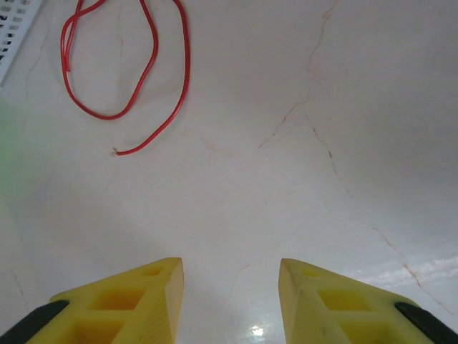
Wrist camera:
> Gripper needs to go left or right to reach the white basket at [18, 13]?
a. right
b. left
b. left
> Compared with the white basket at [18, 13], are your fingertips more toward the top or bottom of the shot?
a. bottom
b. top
a. bottom
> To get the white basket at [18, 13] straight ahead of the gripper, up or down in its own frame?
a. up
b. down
a. up
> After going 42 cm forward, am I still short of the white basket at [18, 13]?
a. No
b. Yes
a. No
